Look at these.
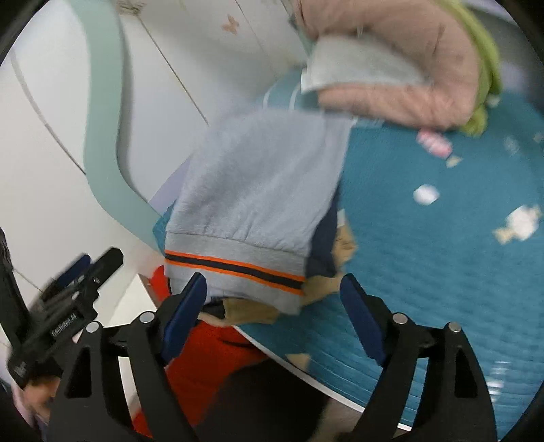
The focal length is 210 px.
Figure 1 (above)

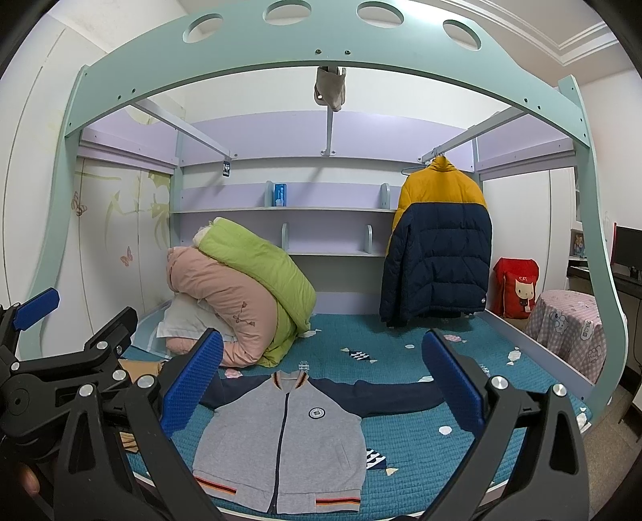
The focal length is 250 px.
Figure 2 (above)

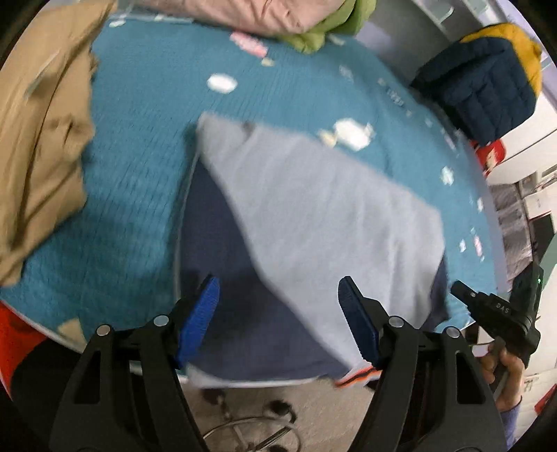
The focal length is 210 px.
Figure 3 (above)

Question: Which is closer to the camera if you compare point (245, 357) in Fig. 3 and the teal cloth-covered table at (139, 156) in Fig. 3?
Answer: point (245, 357) in Fig. 3

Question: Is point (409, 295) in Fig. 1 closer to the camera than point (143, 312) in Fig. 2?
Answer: yes

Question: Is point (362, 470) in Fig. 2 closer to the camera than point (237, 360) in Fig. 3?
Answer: no

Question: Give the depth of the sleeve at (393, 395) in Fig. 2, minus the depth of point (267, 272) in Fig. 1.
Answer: 17.7 inches

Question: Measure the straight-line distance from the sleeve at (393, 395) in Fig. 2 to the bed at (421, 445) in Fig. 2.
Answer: about 9.0 inches

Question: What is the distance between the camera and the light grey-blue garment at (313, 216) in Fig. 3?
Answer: about 8.7 inches

